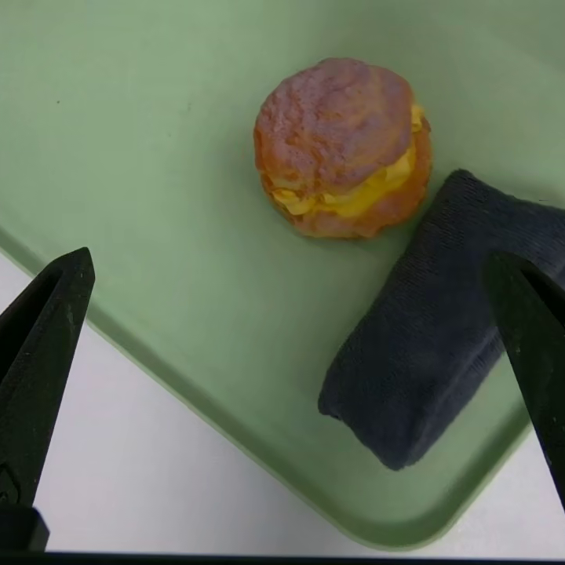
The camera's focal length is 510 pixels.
What would you say the width of the round pastry is? I need it in m. Around 0.072 metres across.
Tell me how far into the scene the round pastry sits, measured from the camera. I need it in m. 0.192 metres from the camera.
how far between the cloth at (421,351) and the round pastry at (344,151)
I need it in m. It comes to 0.082 metres.
Estimate how far from the lens the cloth is. I need it in m. About 0.196 metres.
